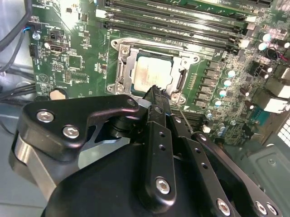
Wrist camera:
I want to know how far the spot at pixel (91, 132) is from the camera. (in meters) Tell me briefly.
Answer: 0.092m.
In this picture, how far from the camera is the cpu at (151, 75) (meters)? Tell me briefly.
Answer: Looks like 0.211m.
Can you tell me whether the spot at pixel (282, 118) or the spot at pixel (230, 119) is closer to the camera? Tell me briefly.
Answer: The closer one is the spot at pixel (282, 118).
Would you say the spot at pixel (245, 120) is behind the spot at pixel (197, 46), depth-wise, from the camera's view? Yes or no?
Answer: Yes.
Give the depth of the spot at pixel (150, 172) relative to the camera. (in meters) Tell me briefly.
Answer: 0.065m or so.
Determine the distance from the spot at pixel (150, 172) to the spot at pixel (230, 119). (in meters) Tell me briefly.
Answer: Around 0.223m.
